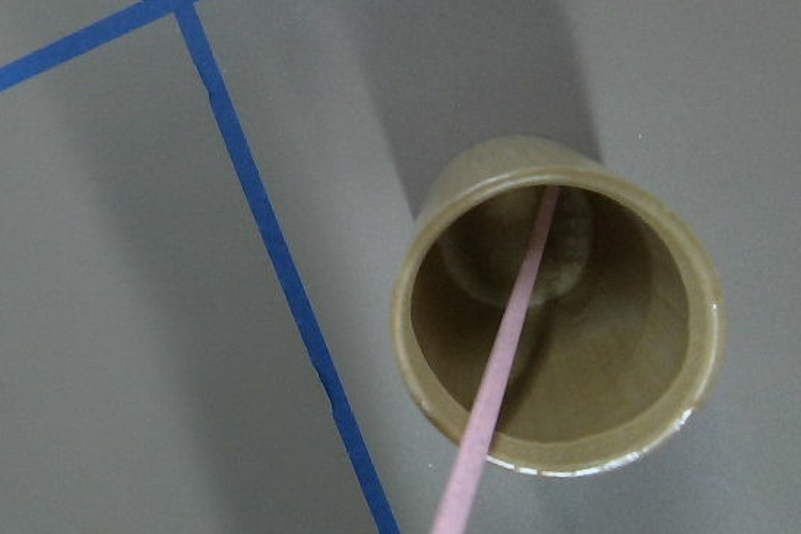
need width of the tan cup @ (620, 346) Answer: The span of the tan cup @ (620, 346) from edge to edge is 7.9 cm.
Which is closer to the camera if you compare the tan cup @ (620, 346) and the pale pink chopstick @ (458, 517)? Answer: The nearer to the camera, of the tan cup @ (620, 346) and the pale pink chopstick @ (458, 517), is the pale pink chopstick.
